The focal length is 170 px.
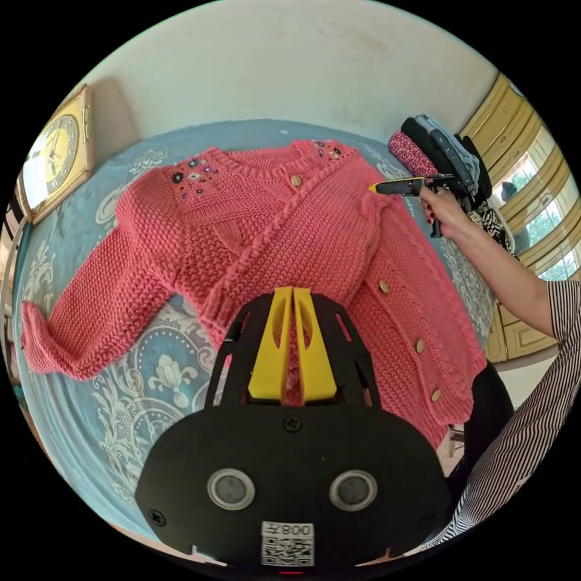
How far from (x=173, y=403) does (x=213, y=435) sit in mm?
168

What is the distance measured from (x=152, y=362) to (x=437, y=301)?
492 mm

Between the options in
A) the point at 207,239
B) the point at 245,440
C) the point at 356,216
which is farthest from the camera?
the point at 356,216

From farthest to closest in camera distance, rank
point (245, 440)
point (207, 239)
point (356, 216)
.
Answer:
point (356, 216)
point (207, 239)
point (245, 440)

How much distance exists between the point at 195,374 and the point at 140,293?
117mm

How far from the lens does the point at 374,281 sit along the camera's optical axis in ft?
0.77

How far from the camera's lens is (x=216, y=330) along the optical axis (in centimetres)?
15.2

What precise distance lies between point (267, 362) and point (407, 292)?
270 millimetres

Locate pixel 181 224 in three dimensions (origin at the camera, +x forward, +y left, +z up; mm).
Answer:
(185, 147, 95)

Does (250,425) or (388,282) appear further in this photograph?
(388,282)

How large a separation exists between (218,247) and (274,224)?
0.08 metres

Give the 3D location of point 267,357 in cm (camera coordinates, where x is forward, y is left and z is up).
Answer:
(7.4, 1.1, -2.8)

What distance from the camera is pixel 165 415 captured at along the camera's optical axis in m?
0.13

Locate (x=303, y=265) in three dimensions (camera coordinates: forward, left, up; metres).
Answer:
(0.199, -0.013, 0.036)

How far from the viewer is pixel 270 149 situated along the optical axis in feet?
1.05

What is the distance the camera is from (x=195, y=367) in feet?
0.54

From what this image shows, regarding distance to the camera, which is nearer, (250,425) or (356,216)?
(250,425)

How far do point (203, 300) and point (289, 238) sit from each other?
0.13 m

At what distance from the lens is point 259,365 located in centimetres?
7.0

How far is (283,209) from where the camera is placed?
0.750 ft

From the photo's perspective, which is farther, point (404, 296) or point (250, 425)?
point (404, 296)

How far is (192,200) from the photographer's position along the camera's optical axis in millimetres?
208

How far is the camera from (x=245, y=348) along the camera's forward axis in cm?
7.8
